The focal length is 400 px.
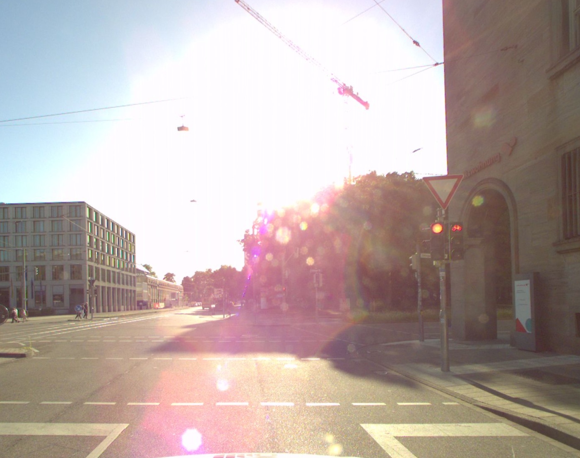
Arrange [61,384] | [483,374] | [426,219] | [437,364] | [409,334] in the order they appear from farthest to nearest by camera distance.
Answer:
[426,219]
[409,334]
[437,364]
[483,374]
[61,384]

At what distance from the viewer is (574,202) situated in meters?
10.2

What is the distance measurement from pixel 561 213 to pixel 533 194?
117 cm

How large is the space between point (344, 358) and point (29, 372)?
8.03 meters

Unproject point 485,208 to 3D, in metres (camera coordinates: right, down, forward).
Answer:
(6.29, -0.53, 14.49)

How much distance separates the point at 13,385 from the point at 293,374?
18.4 ft

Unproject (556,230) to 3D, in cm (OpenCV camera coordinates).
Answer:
(619, 13, 1053)

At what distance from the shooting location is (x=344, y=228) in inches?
1735

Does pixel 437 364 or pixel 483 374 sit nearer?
pixel 483 374

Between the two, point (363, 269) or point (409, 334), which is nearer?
point (409, 334)

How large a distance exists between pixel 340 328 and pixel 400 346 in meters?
8.91

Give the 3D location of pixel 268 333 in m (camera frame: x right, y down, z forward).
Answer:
(-1.16, 5.12, 19.45)

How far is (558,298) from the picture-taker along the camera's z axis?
10271 millimetres

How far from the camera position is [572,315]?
982 cm

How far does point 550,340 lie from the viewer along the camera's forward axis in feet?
33.9

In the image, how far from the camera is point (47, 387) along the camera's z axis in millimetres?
6608

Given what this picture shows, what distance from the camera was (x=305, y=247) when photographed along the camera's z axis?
44518 mm

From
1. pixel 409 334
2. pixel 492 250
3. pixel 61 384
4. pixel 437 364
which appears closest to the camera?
pixel 61 384

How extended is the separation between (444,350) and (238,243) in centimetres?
4238

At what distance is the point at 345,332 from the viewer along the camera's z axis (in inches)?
751

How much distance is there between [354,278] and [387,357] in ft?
110

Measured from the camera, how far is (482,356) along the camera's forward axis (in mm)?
9987

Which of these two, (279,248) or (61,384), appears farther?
(279,248)
